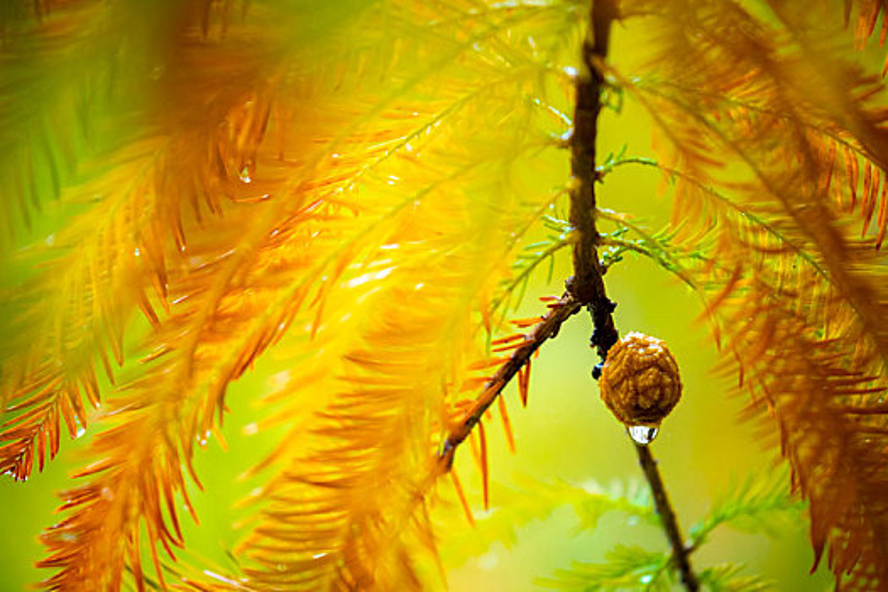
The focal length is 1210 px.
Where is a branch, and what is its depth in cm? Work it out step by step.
Location: (508, 374)
Opposite edges: (438, 469), (572, 296)
Size in pixels = √((572 - 438)² + (469 - 296)²) = 219 px
True size ≈ 4.6 cm
Distance from the camera = focal length · true size / size in pixels = 1210 · 4.6 / 219 = 25.4 cm
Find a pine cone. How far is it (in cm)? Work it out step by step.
Location: (640, 381)
Opposite edges: (633, 332), (645, 425)
Size in pixels = √((645 - 633)² + (425 - 332)²) = 94 px
True size ≈ 1.9 cm
Distance from the camera = focal length · true size / size in pixels = 1210 · 1.9 / 94 = 24.5 cm
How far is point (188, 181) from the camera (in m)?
0.222
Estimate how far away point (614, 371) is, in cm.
24.3
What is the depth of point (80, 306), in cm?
23.2
